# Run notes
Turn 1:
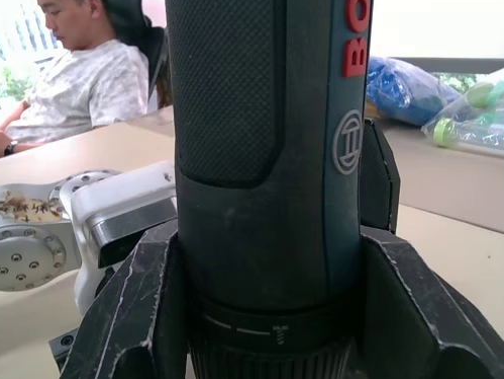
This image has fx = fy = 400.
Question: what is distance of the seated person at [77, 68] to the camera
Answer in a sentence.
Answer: The seated person at [77, 68] has a depth from the camera of 1079mm.

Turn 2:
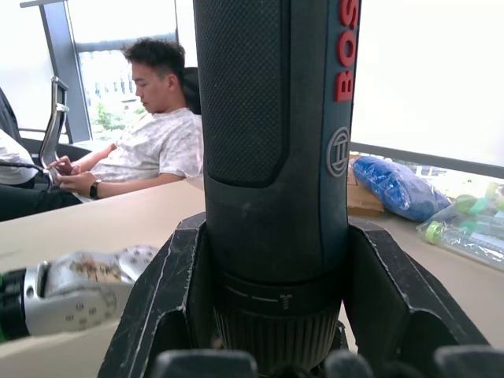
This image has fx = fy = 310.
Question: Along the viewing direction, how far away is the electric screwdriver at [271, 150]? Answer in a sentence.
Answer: The electric screwdriver at [271, 150] lies at roughly 62mm from the camera.

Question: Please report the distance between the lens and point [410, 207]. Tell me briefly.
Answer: Point [410, 207] has a depth from the camera of 520mm.

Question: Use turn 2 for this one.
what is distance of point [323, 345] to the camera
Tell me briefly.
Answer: Judging by eye, point [323, 345] is 85mm from the camera.

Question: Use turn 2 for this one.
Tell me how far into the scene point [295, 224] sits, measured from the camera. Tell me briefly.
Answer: Point [295, 224] is at a depth of 67mm.

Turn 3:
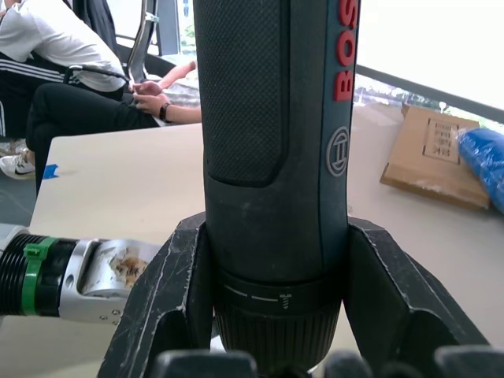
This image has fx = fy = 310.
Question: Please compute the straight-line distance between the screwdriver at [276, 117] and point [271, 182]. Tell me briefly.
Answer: From the screwdriver at [276, 117] to point [271, 182] it is 13mm.

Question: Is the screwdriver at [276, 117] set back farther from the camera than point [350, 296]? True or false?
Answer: false

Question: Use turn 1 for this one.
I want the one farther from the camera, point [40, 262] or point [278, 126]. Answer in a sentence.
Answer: Of the two, point [40, 262] and point [278, 126], the farther is point [40, 262].

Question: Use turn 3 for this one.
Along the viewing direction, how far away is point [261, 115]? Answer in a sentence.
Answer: The distance from the camera to point [261, 115] comes out to 62mm.

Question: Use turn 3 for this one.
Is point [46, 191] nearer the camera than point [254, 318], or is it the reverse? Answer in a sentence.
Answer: Between point [46, 191] and point [254, 318], the one more in the foreground is point [254, 318].

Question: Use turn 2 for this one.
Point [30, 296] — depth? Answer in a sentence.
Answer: From where the picture was taken, point [30, 296] is about 233mm away.

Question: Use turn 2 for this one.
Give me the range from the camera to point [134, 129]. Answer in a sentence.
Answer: From where the picture was taken, point [134, 129] is about 1182mm away.

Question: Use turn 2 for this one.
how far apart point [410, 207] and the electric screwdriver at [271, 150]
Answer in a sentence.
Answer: distance from point [410, 207] to the electric screwdriver at [271, 150] is roughly 531mm

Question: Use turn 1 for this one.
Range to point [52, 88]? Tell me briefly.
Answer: Judging by eye, point [52, 88] is 1080mm from the camera.

